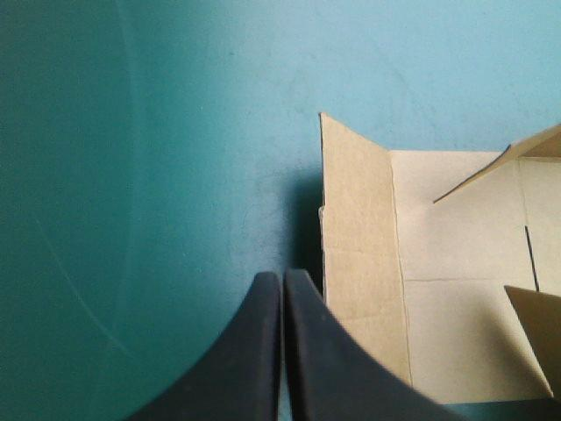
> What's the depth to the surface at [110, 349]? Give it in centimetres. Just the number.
25.7
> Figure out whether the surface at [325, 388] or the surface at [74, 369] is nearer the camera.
surface at [325, 388]
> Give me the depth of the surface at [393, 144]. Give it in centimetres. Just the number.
31.2
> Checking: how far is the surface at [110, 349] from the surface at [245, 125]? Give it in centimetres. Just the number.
16.6
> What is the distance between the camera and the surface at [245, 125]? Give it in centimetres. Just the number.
30.7
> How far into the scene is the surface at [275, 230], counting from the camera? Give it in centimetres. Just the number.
28.7
